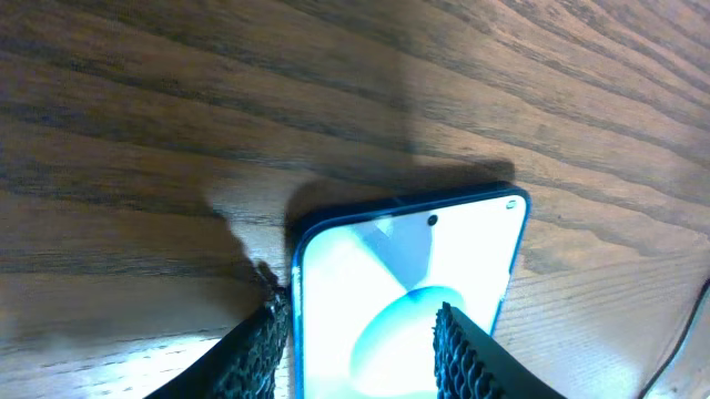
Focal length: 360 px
**Question:** Is the gripper's aim off the phone seen at (403, 254) by no more than 3.6 cm?
**Answer:** yes

